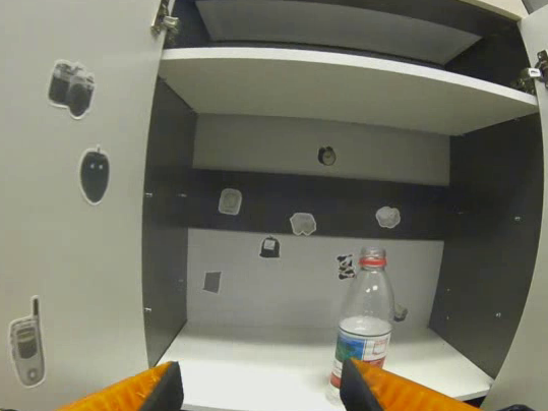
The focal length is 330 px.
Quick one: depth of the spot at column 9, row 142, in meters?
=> 0.119 m
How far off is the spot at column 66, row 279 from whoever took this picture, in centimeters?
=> 17.4 cm
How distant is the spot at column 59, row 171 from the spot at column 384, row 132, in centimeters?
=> 56.8 cm
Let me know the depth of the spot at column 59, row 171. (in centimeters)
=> 16.7 cm
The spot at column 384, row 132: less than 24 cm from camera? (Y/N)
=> N
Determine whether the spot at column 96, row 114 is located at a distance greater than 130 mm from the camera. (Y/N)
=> Y
